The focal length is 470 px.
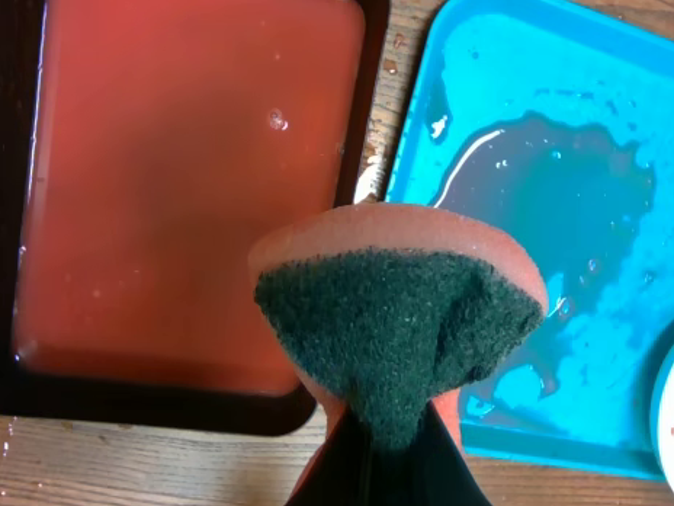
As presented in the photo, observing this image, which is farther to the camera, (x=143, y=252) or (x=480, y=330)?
(x=143, y=252)

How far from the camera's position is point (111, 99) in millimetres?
281

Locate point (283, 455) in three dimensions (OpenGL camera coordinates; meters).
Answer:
(-0.035, -0.137, -0.324)

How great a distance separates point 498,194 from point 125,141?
231 mm

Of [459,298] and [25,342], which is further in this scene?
[25,342]

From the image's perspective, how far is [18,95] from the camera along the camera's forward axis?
0.264m

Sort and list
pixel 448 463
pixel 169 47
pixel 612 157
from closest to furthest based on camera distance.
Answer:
pixel 448 463
pixel 169 47
pixel 612 157

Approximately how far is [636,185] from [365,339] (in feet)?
1.056

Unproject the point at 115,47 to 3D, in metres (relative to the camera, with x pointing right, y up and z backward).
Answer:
(-0.122, 0.115, -0.277)

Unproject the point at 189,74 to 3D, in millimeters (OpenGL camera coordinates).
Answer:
(-84, 103, -282)

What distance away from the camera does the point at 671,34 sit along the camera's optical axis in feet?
0.994

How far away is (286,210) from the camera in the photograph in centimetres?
29.7

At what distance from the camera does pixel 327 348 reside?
0.080 m

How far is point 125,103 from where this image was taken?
0.281m

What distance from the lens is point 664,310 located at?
1.080ft

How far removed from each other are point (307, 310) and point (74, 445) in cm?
30.1

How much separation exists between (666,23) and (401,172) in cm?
21.5

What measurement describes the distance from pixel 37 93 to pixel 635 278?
1.311ft

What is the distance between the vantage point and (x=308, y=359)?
0.082 meters

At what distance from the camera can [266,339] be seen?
1.011 ft

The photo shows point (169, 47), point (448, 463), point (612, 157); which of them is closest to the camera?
point (448, 463)

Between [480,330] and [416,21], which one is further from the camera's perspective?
[416,21]

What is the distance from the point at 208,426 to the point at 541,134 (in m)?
0.277
